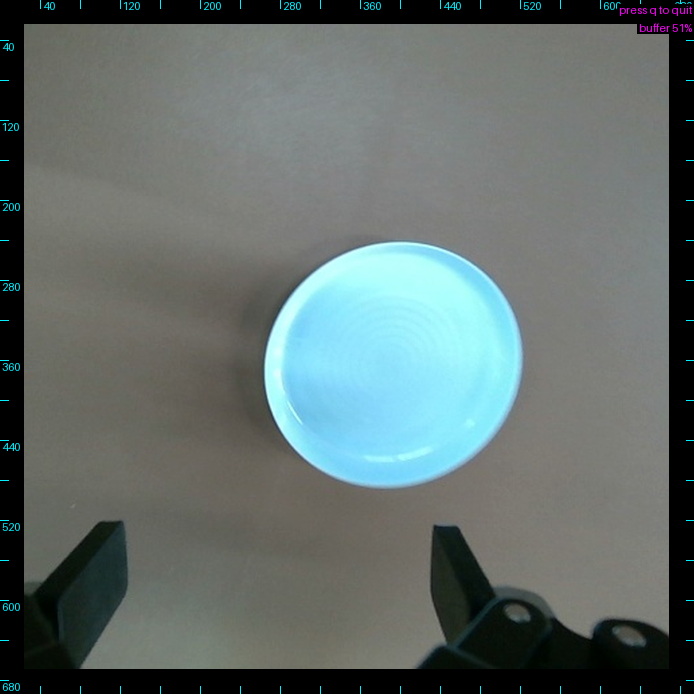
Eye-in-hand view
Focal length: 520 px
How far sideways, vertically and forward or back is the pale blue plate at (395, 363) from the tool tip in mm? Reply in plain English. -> Head 70 mm right, 23 mm up and 226 mm forward.
